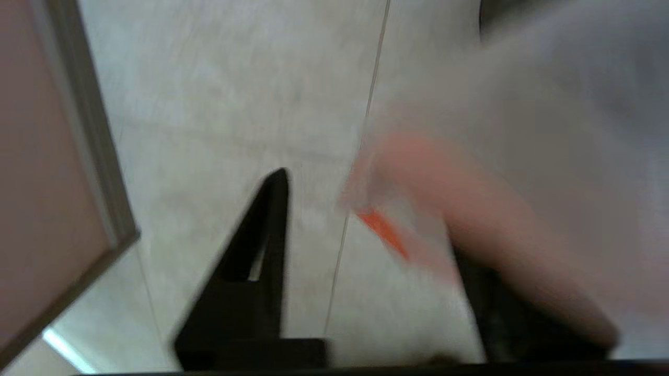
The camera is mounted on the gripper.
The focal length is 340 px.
Which one's further back, the spot at (x=199, y=273) or the spot at (x=22, y=227)?
=> the spot at (x=199, y=273)
Depth to the spot at (x=53, y=121), please. Roughly is fine.
=> about 0.35 m
Compared with the spot at (x=313, y=163), is the spot at (x=446, y=310) closer to the camera? True or false?
=> false
What's the depth of the spot at (x=74, y=165) in this frame? Roughly is fine.
=> about 0.39 m
please estimate depth for the spot at (x=266, y=139)
Roughly is fine.
=> about 0.38 m
Taking depth into account, what's the distance between the spot at (x=53, y=121) and the spot at (x=74, y=165)? Roughly is fine.
=> about 0.06 m
